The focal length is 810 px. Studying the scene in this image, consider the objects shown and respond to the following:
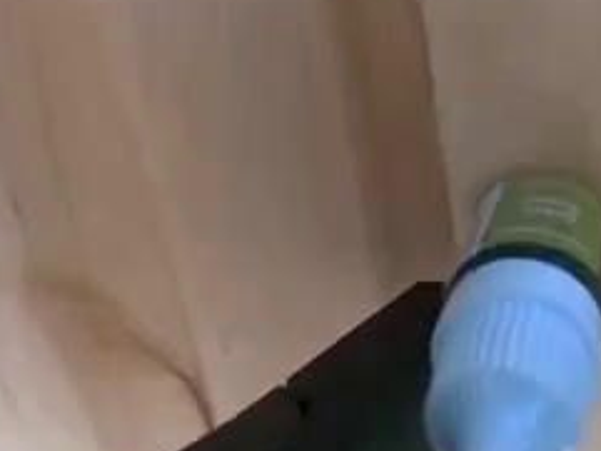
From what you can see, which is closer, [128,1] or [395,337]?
[395,337]

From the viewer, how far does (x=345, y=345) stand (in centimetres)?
8.7

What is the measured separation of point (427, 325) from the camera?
0.091m

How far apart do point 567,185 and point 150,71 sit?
0.060m

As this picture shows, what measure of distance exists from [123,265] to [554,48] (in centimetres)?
7.7

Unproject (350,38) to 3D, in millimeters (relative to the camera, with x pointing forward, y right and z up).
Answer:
(107, 7, 24)

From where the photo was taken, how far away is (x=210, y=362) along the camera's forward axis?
0.463 ft

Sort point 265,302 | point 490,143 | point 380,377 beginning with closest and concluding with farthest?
point 380,377 < point 490,143 < point 265,302

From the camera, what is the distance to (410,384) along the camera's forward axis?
8.2 centimetres

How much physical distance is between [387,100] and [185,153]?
0.032m

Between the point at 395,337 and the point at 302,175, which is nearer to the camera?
the point at 395,337

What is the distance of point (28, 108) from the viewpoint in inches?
5.19

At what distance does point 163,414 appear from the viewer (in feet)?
0.492

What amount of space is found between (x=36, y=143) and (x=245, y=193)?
0.033 m

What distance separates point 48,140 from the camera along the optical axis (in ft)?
0.436

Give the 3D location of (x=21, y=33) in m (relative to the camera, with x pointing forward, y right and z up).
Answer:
(0.126, -0.038, 0.027)

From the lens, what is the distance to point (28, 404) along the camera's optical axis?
161 mm
